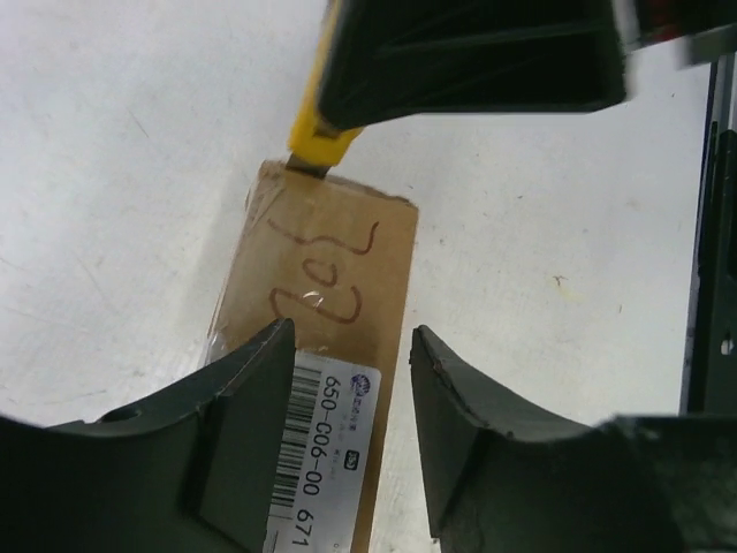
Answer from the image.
Please identify which of the yellow utility knife at column 313, row 133 and the spot at column 74, row 388 is nearest the camera.
the yellow utility knife at column 313, row 133

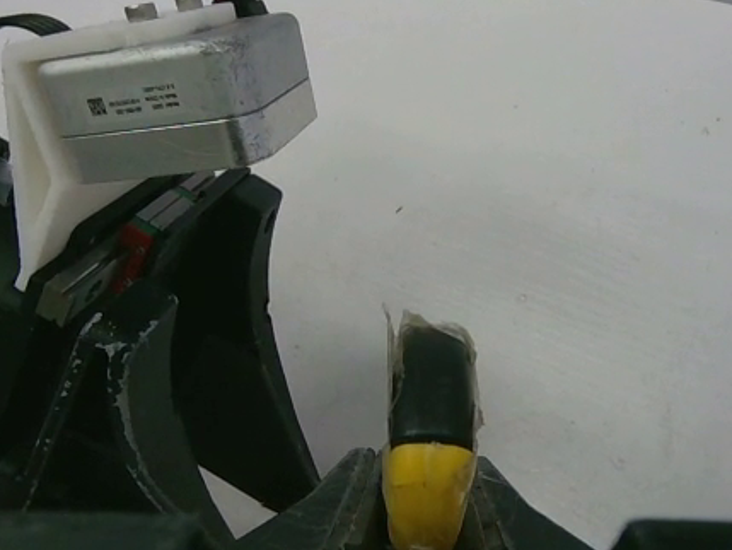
Please identify which of the yellow-black utility knife at column 427, row 434 and the spot at column 342, row 395 is nearest the camera.
the yellow-black utility knife at column 427, row 434

